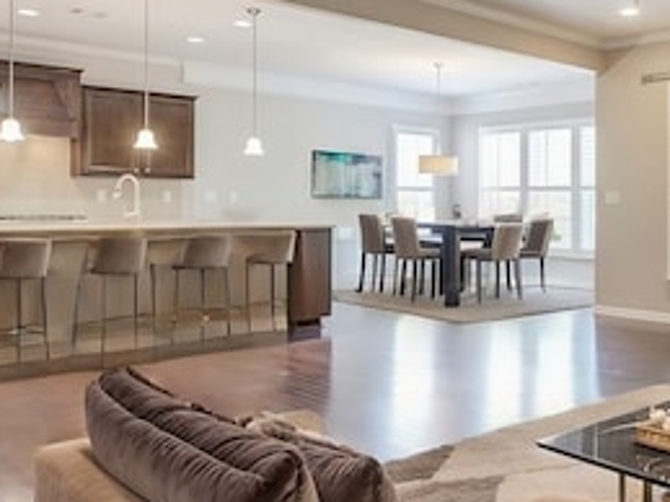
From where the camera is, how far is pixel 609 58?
7.79 m

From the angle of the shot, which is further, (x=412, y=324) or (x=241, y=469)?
(x=412, y=324)

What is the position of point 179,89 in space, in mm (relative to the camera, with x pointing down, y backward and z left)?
(-1843, -9902, 1683)

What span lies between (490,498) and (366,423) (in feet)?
4.29

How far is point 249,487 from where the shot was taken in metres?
1.16

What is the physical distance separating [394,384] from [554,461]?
6.06 ft

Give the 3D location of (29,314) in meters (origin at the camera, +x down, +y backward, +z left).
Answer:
(0.47, -6.33, 2.11)

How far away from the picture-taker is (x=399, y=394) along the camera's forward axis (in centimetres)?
489

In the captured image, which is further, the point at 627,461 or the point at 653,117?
the point at 653,117

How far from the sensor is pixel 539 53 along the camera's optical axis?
7265 millimetres

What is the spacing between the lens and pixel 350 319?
8.13 metres

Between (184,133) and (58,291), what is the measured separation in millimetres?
3698

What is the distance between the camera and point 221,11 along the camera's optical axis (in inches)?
289

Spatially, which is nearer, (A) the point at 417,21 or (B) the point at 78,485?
(B) the point at 78,485

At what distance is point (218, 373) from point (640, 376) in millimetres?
2911

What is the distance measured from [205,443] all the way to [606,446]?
5.18ft

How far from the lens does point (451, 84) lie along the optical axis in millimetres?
10752

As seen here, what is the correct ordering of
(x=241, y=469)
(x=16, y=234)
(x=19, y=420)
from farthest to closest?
(x=16, y=234) > (x=19, y=420) > (x=241, y=469)

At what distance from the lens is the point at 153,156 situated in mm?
9514

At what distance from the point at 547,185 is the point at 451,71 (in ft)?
7.87

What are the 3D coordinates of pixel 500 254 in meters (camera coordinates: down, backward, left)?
(0.04, -8.98, -1.90)

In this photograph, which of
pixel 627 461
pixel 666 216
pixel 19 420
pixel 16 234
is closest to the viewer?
pixel 627 461

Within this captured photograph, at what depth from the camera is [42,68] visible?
8.85 meters
